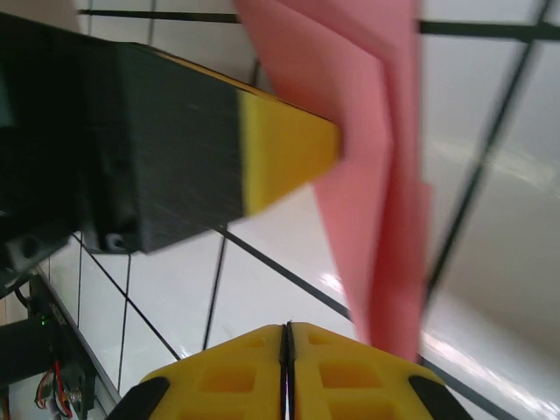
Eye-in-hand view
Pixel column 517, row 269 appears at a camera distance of 9 cm.
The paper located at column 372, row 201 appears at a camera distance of 12 cm.
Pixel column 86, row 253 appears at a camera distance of 32 cm.
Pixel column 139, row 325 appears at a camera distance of 26 cm.
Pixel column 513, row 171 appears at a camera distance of 9 cm.
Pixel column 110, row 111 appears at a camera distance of 10 cm.
